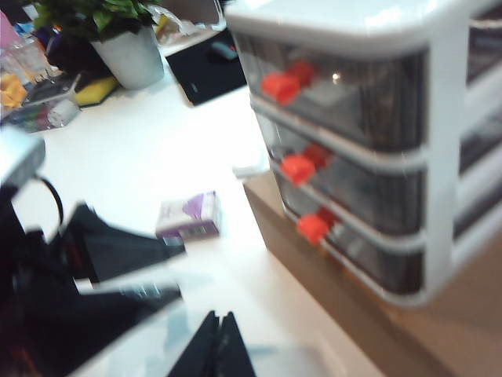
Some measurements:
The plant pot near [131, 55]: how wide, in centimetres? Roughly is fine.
Approximately 13 centimetres
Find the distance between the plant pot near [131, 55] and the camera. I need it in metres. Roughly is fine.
Approximately 0.86 metres
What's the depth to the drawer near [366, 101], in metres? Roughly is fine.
Approximately 0.15 metres
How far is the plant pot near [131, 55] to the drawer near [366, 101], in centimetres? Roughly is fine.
Approximately 84 centimetres
